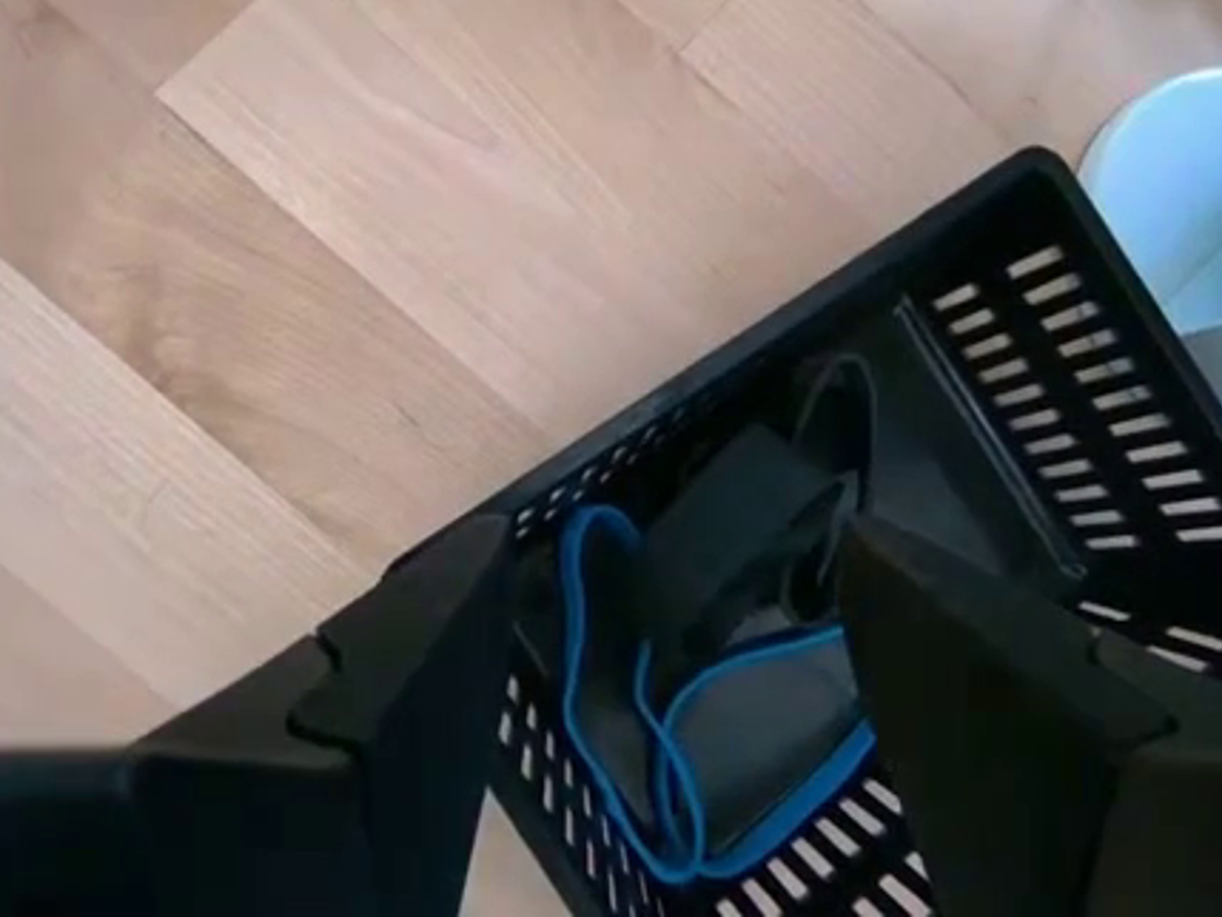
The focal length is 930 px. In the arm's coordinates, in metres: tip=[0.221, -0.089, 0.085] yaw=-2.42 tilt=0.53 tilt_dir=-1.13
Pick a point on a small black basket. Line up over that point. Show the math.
Small black basket: pixel (1112, 457)
Going straight down, the gripper lands at: (579, 547)
Offset right in the picture ≈ 0.118 m
Offset up in the picture ≈ 0.020 m
Picture right, in the arm's axes = (cos(yaw), sin(yaw)) = (cos(-2.42), sin(-2.42)) = (-0.751, -0.661)
Picture up, in the arm's axes = (-sin(yaw), cos(yaw)) = (0.661, -0.751)
Move = offset right * picture right + offset up * picture up = 0.118 * (-0.751, -0.661) + 0.020 * (0.661, -0.751) = (-0.075, -0.093) m
Target = tip + move = (0.221, -0.089) + (-0.075, -0.093) = (0.146, -0.182) m
Length of the move = sqrt((-0.075)^2 + (-0.093)^2) = 0.119 m
Lined up to begin with (within 0.02 m)? 0.119 >= 0.02, so no
